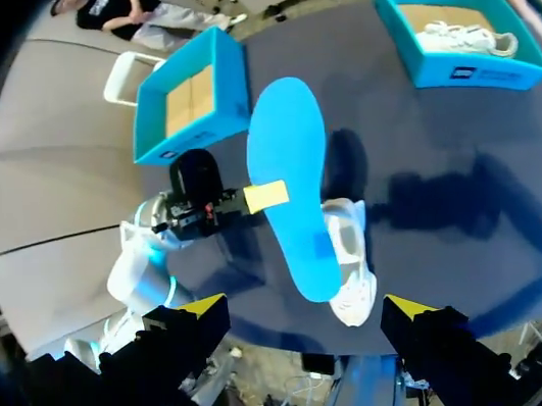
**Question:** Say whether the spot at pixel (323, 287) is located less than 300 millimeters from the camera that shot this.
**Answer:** Yes.

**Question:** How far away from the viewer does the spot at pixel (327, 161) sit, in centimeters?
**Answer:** Maybe 45.2 centimeters.

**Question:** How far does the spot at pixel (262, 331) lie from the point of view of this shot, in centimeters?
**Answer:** Approximately 57.1 centimeters.

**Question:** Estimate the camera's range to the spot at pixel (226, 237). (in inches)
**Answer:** I'd say 23.6 inches.

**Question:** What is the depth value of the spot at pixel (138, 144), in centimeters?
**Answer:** The depth is 58.8 centimeters.

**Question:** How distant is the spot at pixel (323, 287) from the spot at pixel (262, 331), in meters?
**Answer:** 0.462 meters

